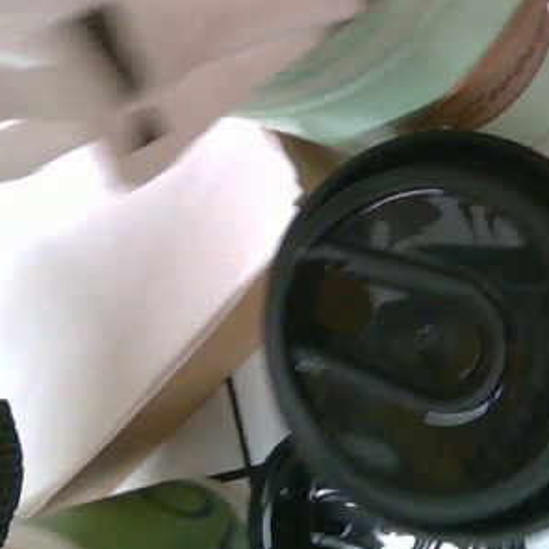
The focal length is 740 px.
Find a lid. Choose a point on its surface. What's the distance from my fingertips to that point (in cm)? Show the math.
Where the fingertips would meet: at (370, 439), depth ≈ 9.3 cm
Lid: at (462, 327), depth ≈ 14.9 cm
Ahead = object depth - fingertip depth = 14.9 - 9.3 = 5.6 cm
Right of the fingertips ≈ 2.0 cm
Down from the fingertips ≈ -0.2 cm
Straight-line distance = sqrt(ahead^2 + right^2 + down^2) = sqrt(5.6^2 + 2.0^2 + (-0.2)^2) = 5.9 cm
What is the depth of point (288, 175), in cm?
23.6
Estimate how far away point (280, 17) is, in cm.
11.6
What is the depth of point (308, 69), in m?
0.136
